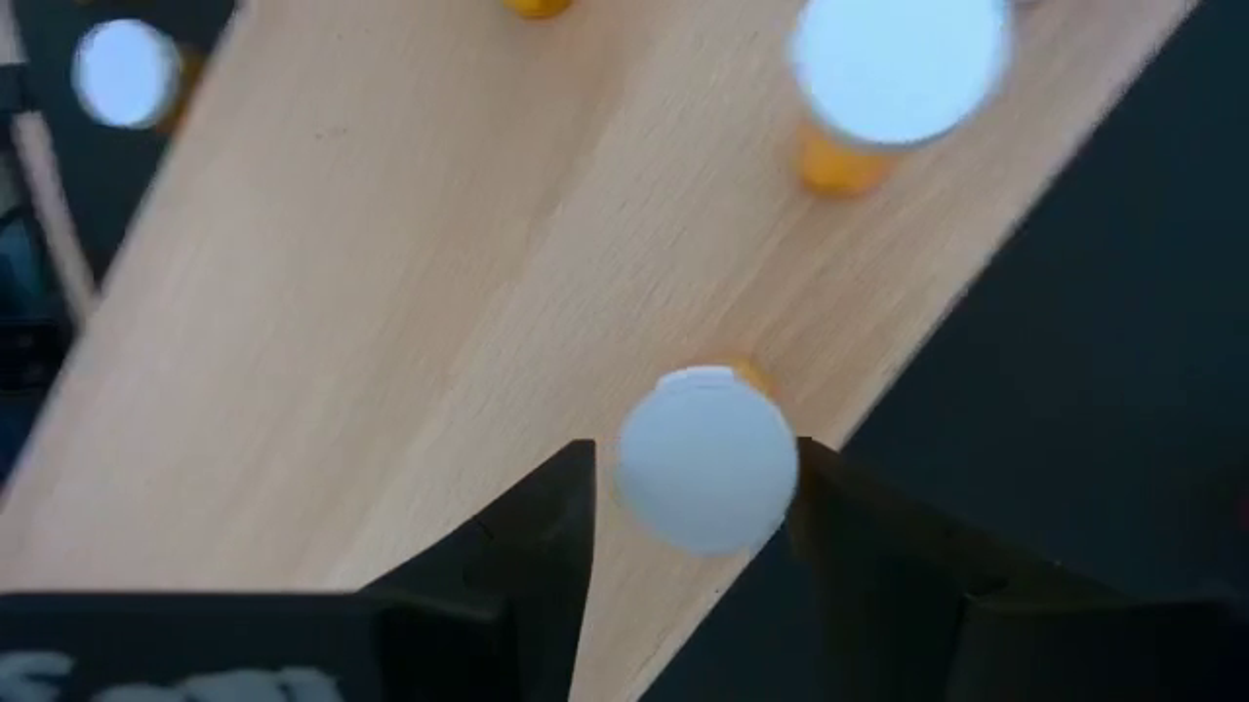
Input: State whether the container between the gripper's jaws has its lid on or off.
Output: Lid on
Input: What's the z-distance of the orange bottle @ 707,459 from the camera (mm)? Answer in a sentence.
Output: It's about 89 mm away.
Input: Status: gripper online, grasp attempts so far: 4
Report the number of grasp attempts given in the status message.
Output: There have been 4 grasp attempts so far.
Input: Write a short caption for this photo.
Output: Gripper over a white-capped orange bottle
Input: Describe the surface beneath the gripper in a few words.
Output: A light wooden board or tabletop
